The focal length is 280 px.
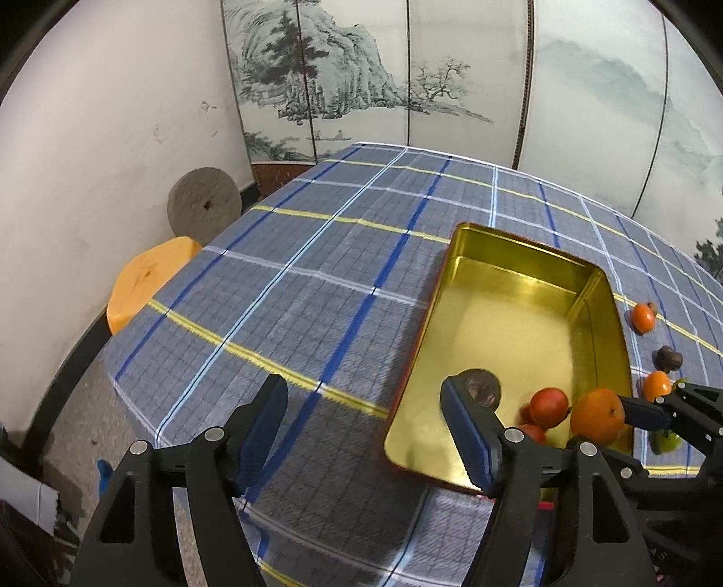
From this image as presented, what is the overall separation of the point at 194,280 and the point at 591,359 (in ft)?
1.47

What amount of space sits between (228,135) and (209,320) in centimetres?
156.9

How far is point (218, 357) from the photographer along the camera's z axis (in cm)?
22.3

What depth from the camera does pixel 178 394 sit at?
0.648ft

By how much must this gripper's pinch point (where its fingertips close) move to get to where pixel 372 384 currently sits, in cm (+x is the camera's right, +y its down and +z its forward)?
(0.8, 2.5, 7.4)

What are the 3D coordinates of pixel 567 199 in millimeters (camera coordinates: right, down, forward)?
(415, -215, 420)

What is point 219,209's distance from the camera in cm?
134.6

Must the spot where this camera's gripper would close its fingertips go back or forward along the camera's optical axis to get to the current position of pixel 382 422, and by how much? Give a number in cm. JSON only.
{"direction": "forward", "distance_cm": 5.3}

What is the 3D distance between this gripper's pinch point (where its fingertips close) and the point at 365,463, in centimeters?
7.8

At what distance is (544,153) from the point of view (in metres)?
0.66

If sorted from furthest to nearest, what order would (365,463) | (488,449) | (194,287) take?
(194,287), (365,463), (488,449)

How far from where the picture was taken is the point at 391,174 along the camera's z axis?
46.1cm

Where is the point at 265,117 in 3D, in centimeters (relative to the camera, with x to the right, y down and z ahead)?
(-52.3, -102.0, 118.4)

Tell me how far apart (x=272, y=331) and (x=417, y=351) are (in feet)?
0.45

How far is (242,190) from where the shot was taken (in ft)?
5.02

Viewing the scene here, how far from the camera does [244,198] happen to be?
5.115ft

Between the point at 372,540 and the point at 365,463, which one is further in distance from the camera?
the point at 365,463

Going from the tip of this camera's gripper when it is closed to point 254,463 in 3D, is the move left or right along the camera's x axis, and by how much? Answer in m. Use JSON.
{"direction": "left", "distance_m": 0.034}

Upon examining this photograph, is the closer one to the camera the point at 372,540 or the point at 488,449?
the point at 488,449

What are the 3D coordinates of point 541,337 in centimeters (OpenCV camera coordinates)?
(16.7, 3.0, 22.0)

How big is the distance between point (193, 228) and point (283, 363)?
140.4cm

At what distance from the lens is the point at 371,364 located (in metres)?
0.22

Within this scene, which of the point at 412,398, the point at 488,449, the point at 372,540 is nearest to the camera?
the point at 488,449

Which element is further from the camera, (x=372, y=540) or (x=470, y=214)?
(x=470, y=214)

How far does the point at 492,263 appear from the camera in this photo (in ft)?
0.91

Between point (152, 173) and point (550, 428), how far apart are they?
5.307 feet

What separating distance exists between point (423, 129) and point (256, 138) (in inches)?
38.39
